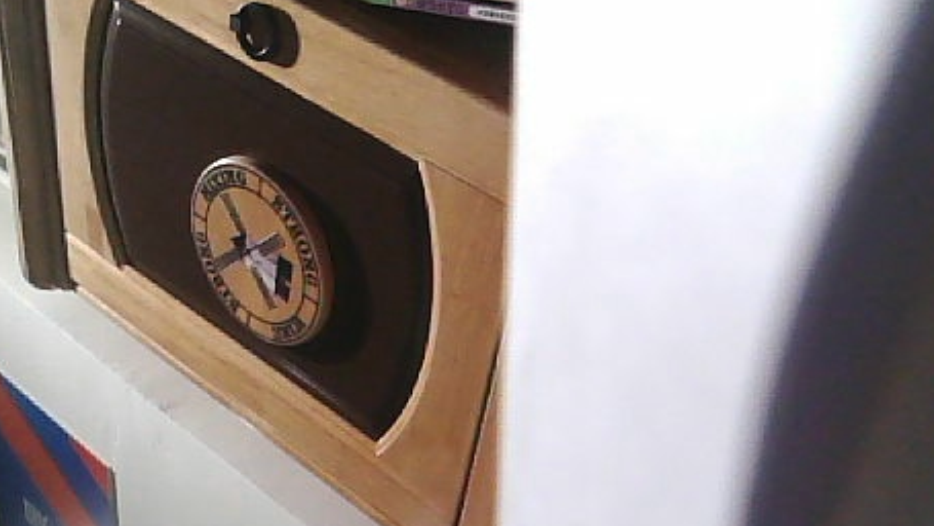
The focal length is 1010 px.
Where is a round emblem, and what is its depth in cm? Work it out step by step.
Position in the image: (263, 253)
Edge pixels: (223, 158), (302, 341)
Span in the image = √((302 - 223)² + (341 - 158)²) = 199 px
Actual span ≈ 16.9 cm
Depth = focal length × actual span / span in the image = 1010 × 16.9 / 199 = 85.8 cm
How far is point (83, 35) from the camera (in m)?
0.92
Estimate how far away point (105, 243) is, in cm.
108.0
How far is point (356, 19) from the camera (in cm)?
74.1
